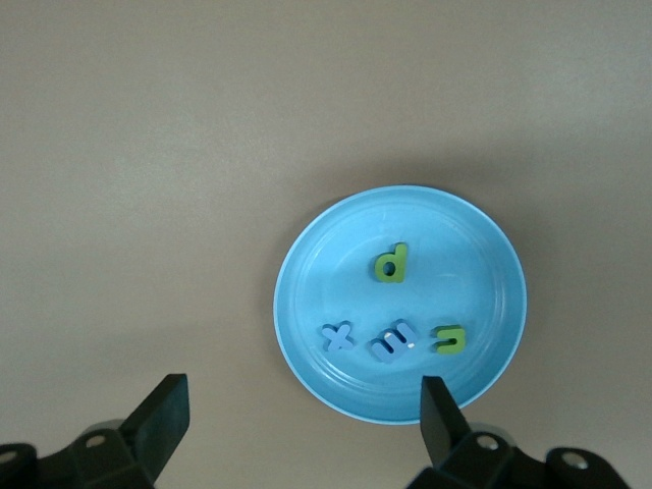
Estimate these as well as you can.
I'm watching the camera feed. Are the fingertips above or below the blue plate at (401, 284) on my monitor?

The fingertips appear below the blue plate at (401, 284) in the photo.

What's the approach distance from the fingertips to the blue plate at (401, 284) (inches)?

Around 6.6 inches to go.

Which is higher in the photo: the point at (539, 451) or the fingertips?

The fingertips are higher in the photo.

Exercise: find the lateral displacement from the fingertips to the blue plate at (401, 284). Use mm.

Close to 71 millimeters to the right.

